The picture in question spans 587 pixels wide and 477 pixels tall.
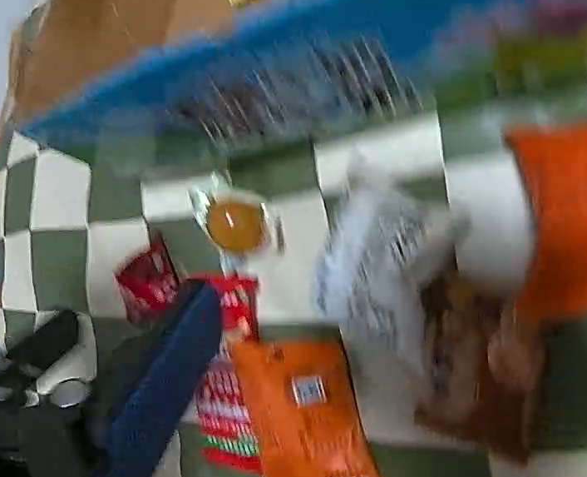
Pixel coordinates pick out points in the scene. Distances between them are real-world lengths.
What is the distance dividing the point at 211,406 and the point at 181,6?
314 mm

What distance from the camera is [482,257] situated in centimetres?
23.4

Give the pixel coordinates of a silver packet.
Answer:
(386, 269)

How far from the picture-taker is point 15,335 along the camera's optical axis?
46.3cm

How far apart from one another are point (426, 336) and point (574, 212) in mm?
96

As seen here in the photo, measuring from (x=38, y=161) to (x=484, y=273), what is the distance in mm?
412

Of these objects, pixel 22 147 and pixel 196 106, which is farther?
pixel 22 147

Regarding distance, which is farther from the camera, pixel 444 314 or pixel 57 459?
pixel 444 314

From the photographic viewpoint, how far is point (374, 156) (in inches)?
10.64

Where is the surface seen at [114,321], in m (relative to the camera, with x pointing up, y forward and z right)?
(-0.069, 0.387, -0.143)

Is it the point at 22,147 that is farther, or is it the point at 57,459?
the point at 22,147

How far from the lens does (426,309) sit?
0.246m

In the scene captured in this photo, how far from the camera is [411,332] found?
9.84 inches

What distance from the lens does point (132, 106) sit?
9.72 inches

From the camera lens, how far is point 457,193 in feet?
0.798

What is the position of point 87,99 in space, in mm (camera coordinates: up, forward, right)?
(64, 240, -107)

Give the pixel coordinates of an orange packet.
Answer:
(311, 419)

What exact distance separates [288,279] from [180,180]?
11.1 centimetres

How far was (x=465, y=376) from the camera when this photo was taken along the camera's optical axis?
0.235 m
